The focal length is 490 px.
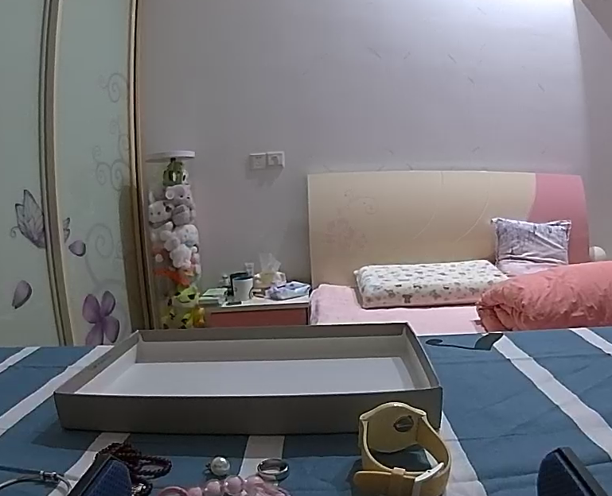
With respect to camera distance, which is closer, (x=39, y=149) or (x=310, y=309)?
(x=39, y=149)

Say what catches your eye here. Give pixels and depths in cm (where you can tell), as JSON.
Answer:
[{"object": "yellow watch", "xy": [404, 455], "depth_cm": 31.8}, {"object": "pink duvet", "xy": [591, 292], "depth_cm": 121.8}, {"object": "ring", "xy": [274, 469]}, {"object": "empty grey tray", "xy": [249, 408], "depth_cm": 35.6}]

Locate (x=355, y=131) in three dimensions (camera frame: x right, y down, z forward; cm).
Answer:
(24.1, -59.0, 242.7)

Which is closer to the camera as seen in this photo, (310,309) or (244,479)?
(244,479)

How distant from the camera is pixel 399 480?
0.26 meters

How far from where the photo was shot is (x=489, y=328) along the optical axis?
5.188 feet

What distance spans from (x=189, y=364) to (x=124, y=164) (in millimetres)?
2041

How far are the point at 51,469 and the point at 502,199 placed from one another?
7.849 ft

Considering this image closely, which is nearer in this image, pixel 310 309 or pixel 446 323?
pixel 446 323

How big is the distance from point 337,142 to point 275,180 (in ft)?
1.18

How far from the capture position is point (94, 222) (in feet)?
6.50

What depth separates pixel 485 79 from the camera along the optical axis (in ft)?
7.79

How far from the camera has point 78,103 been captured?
1834mm

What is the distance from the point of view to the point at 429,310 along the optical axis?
1887 millimetres

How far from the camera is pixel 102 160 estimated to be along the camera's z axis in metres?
2.07

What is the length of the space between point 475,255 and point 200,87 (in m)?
1.65

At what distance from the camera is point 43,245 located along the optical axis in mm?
1590

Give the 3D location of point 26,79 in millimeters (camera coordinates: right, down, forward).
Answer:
(-977, -623, 1458)
